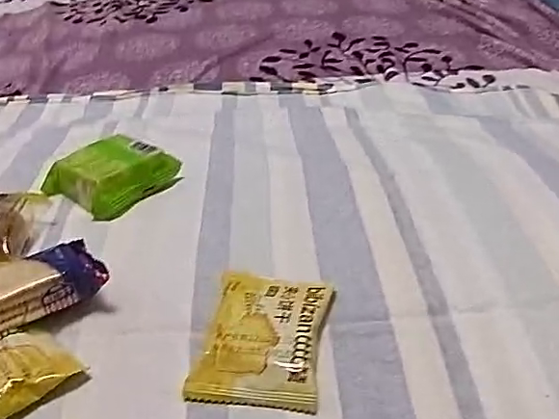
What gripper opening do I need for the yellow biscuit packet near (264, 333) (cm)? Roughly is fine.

Looks like 5 centimetres.

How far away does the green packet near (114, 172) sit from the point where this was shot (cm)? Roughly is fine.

About 35 centimetres.

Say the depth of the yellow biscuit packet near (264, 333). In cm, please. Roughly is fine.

It's roughly 26 centimetres from the lens.

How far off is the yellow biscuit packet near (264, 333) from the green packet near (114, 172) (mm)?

It comes to 165 millimetres.

